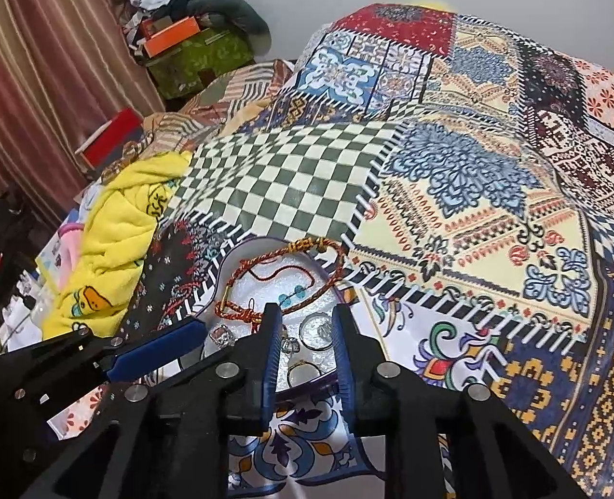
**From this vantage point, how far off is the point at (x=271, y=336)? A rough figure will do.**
The point at (x=271, y=336) sits about 10 centimetres away.

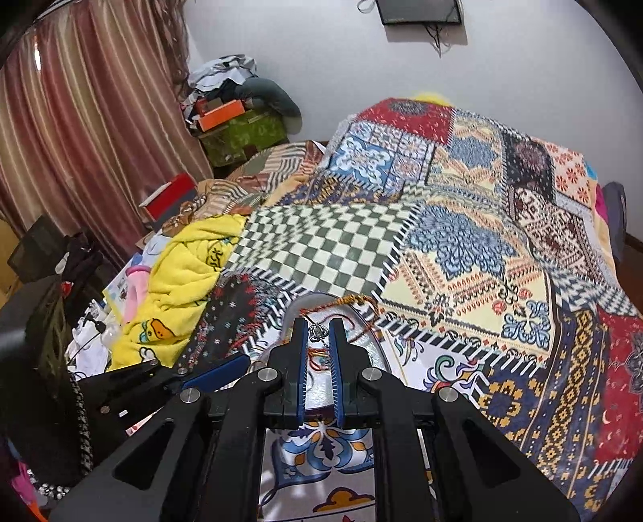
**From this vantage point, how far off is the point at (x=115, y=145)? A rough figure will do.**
The point at (x=115, y=145) sits about 110 centimetres away.

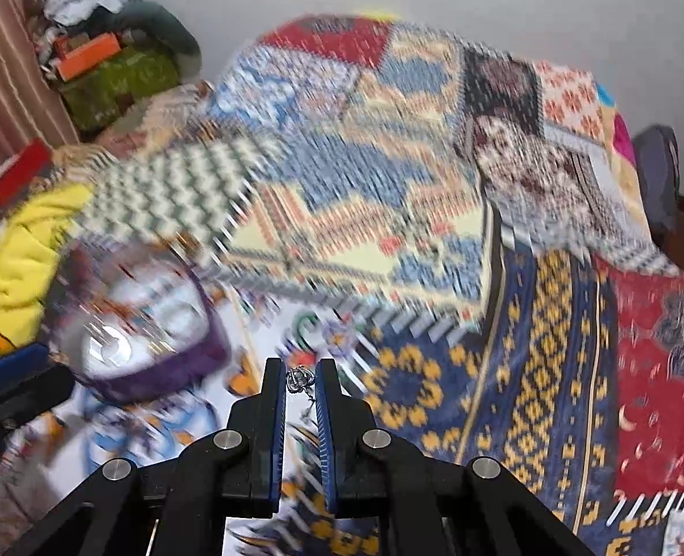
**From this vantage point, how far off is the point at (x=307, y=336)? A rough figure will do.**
The point at (x=307, y=336) sits about 20 centimetres away.

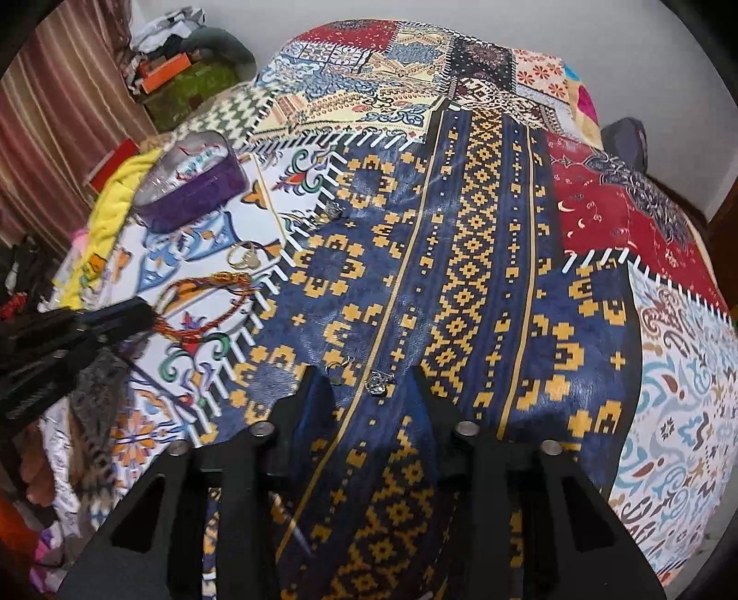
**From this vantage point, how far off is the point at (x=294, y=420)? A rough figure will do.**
The point at (x=294, y=420) sits about 8 centimetres away.

